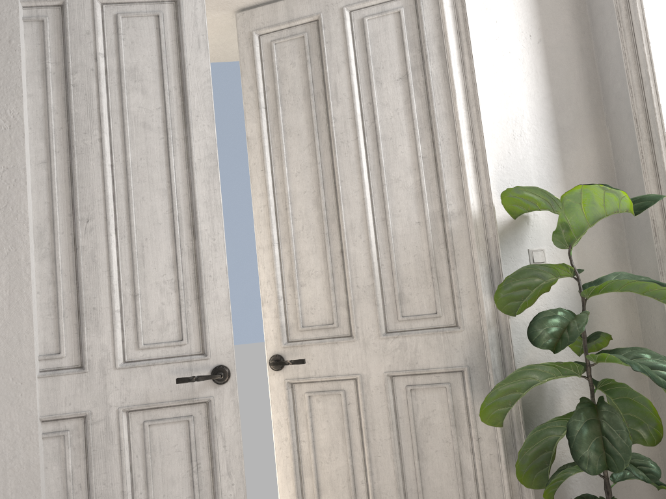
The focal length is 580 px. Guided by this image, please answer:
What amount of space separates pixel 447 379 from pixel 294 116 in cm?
147

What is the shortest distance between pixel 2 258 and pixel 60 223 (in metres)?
0.26

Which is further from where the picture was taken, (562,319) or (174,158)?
(174,158)

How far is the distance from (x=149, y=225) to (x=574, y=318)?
173 centimetres

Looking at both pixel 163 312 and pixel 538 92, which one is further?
pixel 538 92

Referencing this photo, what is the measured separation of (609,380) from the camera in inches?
84.7

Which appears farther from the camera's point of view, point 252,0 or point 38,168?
point 252,0

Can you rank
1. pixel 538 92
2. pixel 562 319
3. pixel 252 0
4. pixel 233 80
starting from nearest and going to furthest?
pixel 562 319, pixel 538 92, pixel 252 0, pixel 233 80

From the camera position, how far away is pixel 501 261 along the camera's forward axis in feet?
8.20

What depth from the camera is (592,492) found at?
247 cm

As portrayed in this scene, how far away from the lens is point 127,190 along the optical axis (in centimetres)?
247

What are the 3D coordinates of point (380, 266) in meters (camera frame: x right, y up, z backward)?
(0.22, -0.06, -2.69)

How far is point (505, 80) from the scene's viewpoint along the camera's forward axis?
8.73 ft

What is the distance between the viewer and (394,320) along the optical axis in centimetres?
266

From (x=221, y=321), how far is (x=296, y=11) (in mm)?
1608

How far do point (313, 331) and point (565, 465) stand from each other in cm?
122

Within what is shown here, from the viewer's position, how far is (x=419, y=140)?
2.68m

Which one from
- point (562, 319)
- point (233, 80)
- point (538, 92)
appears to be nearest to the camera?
point (562, 319)

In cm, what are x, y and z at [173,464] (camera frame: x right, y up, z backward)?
(-65, -86, -236)

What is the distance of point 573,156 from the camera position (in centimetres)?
265

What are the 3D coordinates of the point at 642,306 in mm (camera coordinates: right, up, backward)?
(1367, -230, -2550)

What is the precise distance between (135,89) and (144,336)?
1077mm

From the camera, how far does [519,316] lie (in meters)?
2.53
